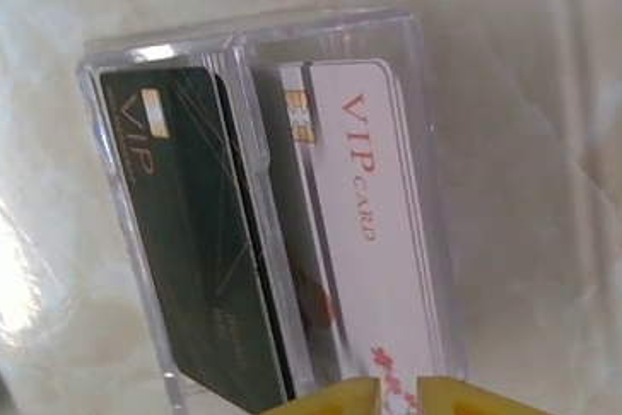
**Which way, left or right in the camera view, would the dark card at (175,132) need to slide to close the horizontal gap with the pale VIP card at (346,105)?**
right

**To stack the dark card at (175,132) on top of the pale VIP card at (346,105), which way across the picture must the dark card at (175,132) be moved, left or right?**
right

